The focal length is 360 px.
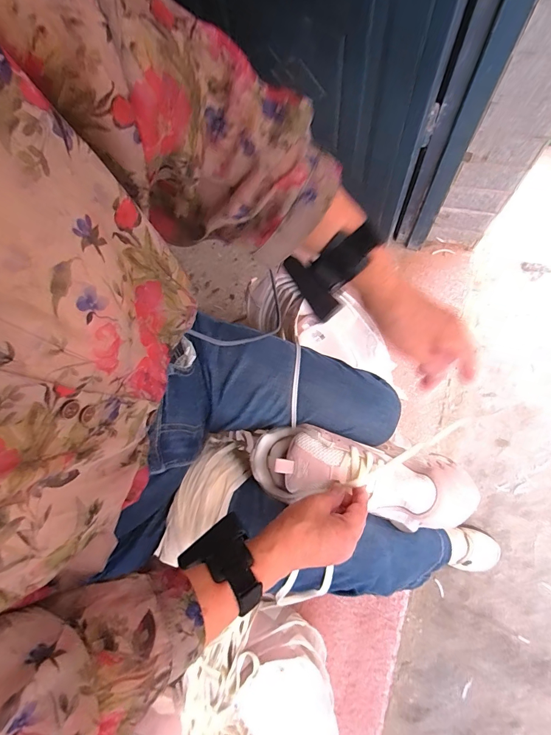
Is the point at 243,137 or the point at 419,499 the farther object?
the point at 419,499

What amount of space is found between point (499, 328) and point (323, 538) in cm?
85.3

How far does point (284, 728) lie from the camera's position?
2.008 ft

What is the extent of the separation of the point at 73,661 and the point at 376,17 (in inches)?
32.77

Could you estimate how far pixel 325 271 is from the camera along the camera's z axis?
328mm

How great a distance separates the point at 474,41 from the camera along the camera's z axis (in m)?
0.537

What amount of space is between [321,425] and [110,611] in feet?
0.921

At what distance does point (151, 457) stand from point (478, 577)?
79.1 cm

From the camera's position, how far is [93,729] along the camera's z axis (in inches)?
8.56

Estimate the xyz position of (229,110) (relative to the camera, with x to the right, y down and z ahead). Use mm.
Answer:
(-32, -179, 250)

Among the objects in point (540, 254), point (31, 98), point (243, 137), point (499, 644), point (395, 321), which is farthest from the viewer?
point (540, 254)

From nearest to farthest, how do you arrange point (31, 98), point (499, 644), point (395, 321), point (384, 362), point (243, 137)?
point (31, 98) → point (243, 137) → point (395, 321) → point (384, 362) → point (499, 644)

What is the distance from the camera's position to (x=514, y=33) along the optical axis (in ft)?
1.758

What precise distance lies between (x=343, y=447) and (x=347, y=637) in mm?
576

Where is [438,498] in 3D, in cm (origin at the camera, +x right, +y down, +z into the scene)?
(18.0, 14.5, 39.6)

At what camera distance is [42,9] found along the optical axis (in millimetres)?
165

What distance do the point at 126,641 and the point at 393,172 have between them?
82.6 cm

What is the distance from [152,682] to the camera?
24.5 cm

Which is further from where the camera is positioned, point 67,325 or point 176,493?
point 176,493

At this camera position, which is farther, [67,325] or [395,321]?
[395,321]

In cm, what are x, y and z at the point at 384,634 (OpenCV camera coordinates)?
(22.6, 55.6, 74.5)

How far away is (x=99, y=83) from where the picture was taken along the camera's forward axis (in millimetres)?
192

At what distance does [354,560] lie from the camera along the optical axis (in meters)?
0.410
